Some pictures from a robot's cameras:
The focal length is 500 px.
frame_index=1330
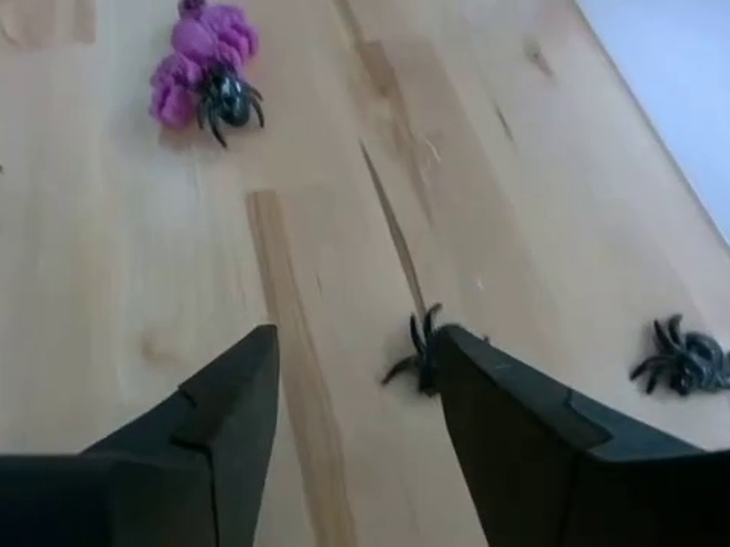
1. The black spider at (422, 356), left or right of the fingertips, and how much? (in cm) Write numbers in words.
right by two centimetres
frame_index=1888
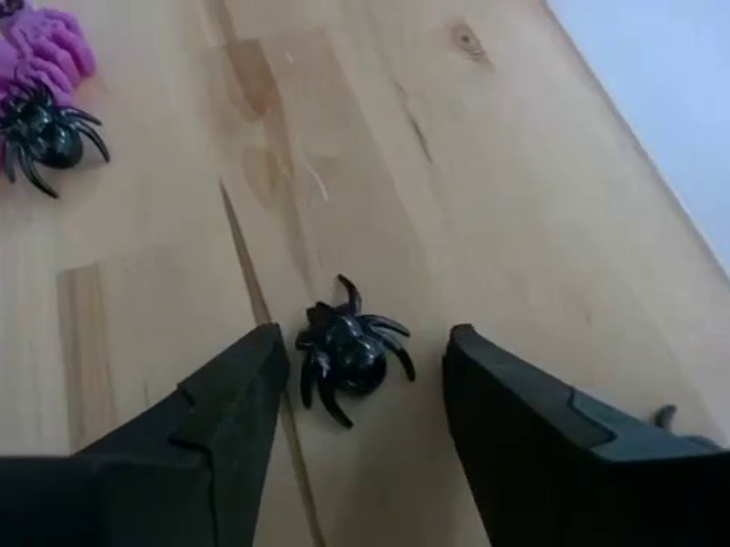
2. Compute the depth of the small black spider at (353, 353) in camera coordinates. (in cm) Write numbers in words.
eleven centimetres
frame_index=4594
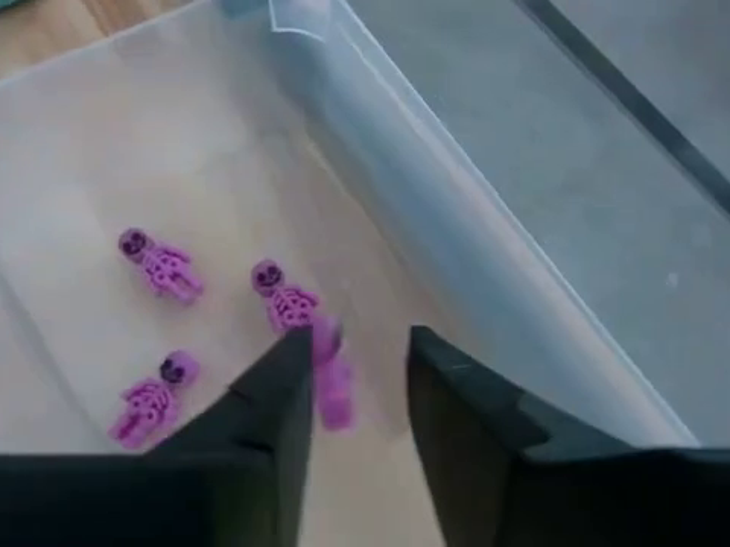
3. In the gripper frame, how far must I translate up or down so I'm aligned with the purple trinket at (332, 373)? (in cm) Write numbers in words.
down by four centimetres
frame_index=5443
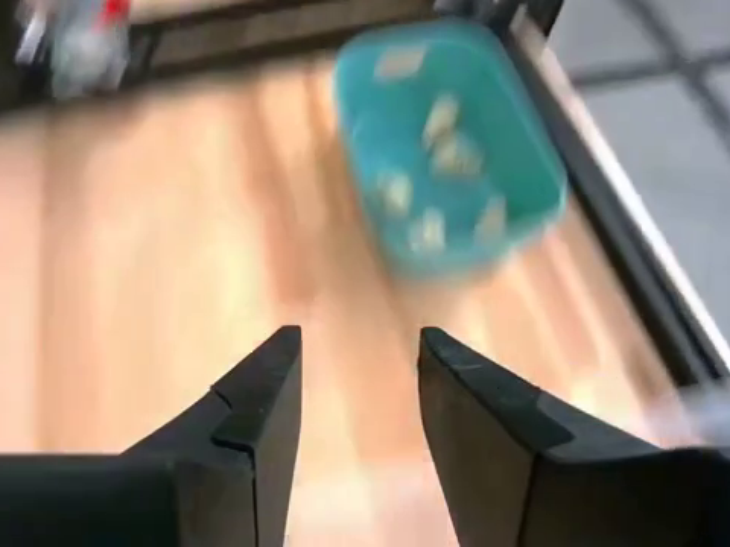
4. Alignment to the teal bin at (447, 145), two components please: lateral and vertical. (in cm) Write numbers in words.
right by eight centimetres and up by two centimetres
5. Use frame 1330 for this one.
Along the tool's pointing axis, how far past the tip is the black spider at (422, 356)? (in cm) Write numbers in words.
three centimetres
